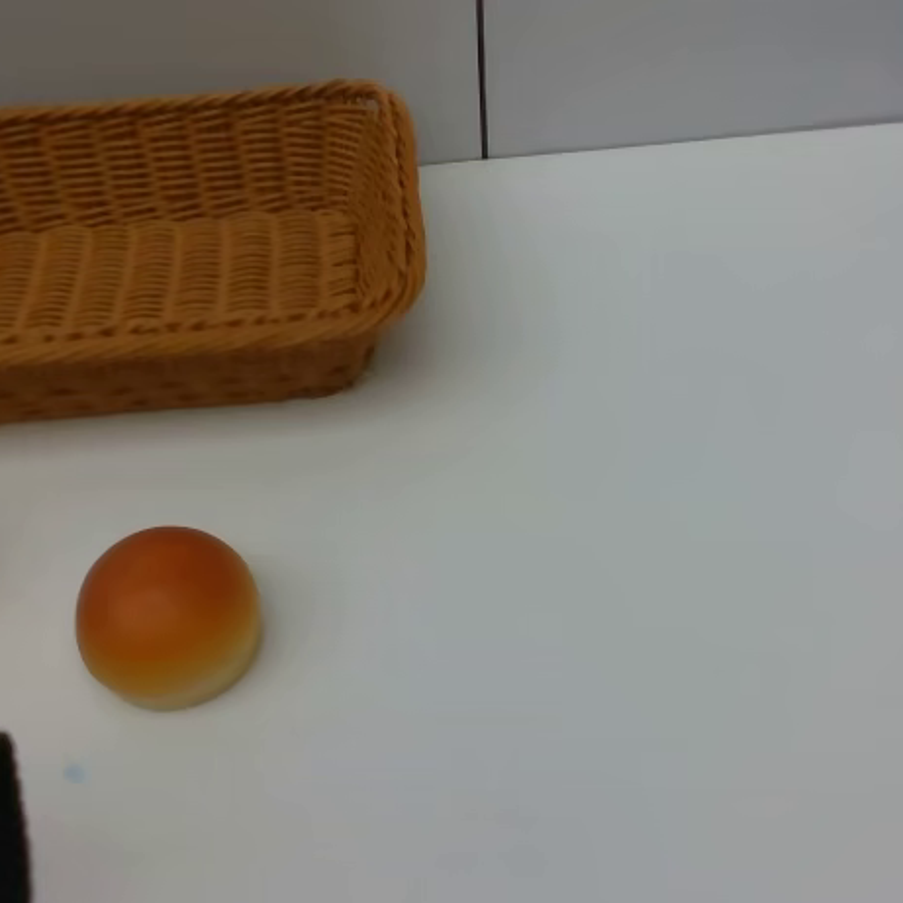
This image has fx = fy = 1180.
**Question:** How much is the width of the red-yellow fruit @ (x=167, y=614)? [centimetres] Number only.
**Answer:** 6.4

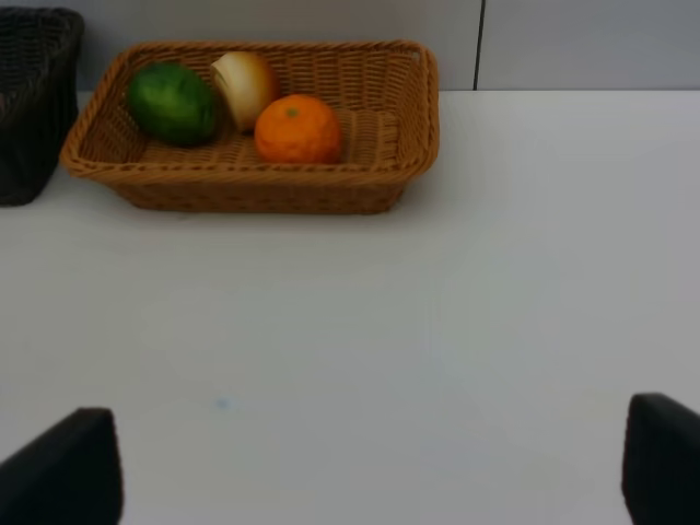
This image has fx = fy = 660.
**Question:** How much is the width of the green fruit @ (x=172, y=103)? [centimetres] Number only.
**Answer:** 7.5

